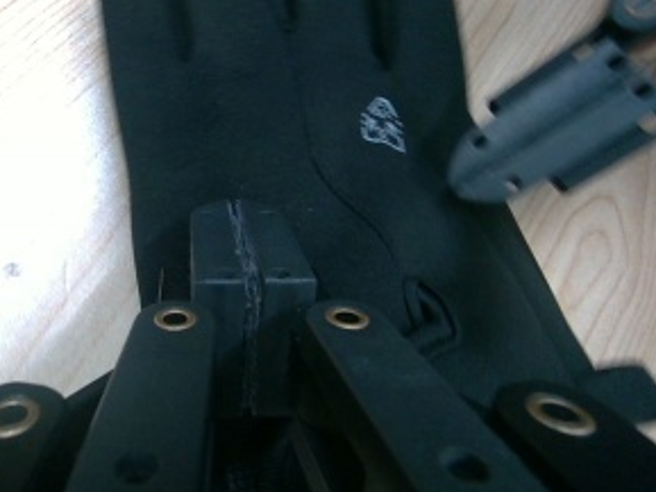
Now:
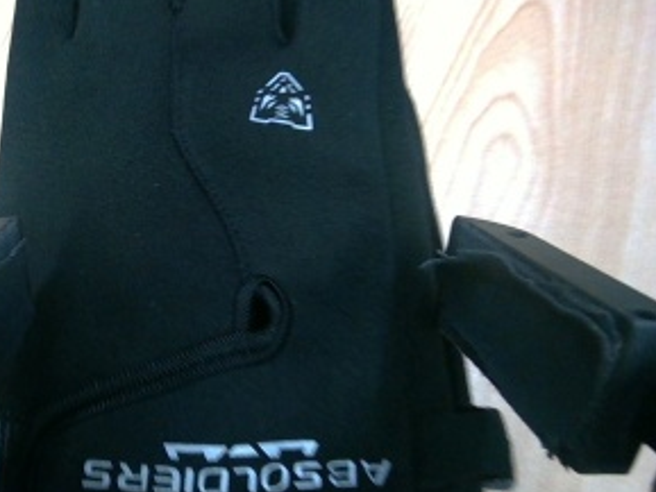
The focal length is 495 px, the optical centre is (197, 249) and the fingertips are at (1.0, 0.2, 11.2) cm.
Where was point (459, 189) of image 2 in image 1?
[555, 266]
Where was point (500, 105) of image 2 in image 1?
[599, 203]
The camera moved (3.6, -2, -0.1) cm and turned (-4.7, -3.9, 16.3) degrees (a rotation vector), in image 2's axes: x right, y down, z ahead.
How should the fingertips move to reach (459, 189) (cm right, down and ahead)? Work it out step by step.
Same point in image 1: (555, 266)
Lens distortion: small
With the camera's turn undone = (555, 266) rotated by (4.7, 3.9, -16.3) degrees = (596, 113)
Shift in x = 596 - 459 = 137 px
Pixels from centre = 596 - 197 = 399 px
Depth = (focal length * move right - pixels from centre * move ahead) / shift = (495 * 3.6 - 399 * (-0.1)) / 137 = (1782 - (-39.9)) / 137 = 1821.9 / 137 = 13.3 cm
Right of the camera = (x - centre x) * depth / focal length = (459 - 197) * 13.3 / 495 = 7.0 cm
Down from the camera = (y - centre y) * depth / focal length = (189 - 249) * 13.3 / 495 = -1.6 cm
Offset = (right, down, depth) - fingertips = (7.0, -1.6, 13.3) - (1.0, 0.2, 11.2) = (6.0, -1.8, 2.1) cm
Between the fingers? no
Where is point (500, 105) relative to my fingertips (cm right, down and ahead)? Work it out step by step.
Same point in image 1: (599, 203)
Lens distortion: small
With the camera's turn undone = (599, 203) rotated by (4.7, 3.9, -16.3) degrees = (629, 32)
Shift in x = 629 - 500 = 129 px
Pixels from centre = 629 - 197 = 432 px
Depth = (focal length * move right - pixels from centre * move ahead) / shift = (495 * 3.6 - 432 * (-0.1)) / 129 = (1782 - (-43.2)) / 129 = 1825.2 / 129 = 14.1 cm
Right of the camera = (x - centre x) * depth / focal length = (500 - 197) * 14.1 / 495 = 8.6 cm
Down from the camera = (y - centre y) * depth / focal length = (105 - 249) * 14.1 / 495 = -4.1 cm
Offset = (right, down, depth) - fingertips = (8.6, -4.1, 14.1) - (1.0, 0.2, 11.2) = (7.6, -4.3, 2.9) cm
Between the fingers? no
